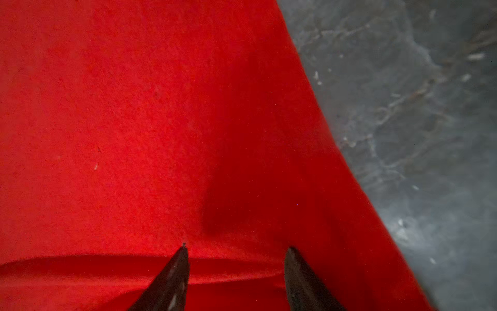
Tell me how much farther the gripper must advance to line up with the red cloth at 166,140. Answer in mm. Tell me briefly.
About 39 mm, forward only.
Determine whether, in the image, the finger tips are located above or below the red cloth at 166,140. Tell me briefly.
The finger tips appear below the red cloth at 166,140 in the image.
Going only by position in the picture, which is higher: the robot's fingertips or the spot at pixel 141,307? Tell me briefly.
In the picture, the robot's fingertips appear higher than the spot at pixel 141,307.
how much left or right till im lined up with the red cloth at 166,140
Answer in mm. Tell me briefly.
43 mm left.
